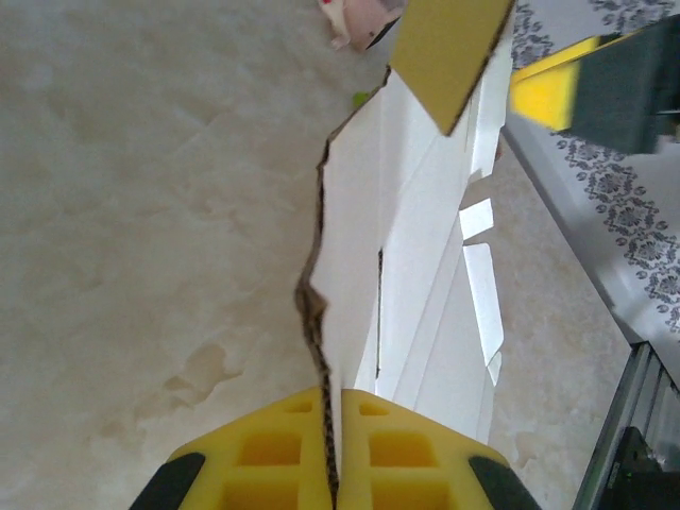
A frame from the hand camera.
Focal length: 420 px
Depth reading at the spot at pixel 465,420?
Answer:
12.4 in
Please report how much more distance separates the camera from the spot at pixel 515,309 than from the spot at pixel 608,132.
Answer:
10.1 in
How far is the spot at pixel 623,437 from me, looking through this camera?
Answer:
19.4 in
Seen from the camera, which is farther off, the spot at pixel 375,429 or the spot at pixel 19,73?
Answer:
The spot at pixel 19,73
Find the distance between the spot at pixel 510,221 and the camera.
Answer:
21.5 in
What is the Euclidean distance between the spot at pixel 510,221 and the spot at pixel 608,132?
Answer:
13.7 in
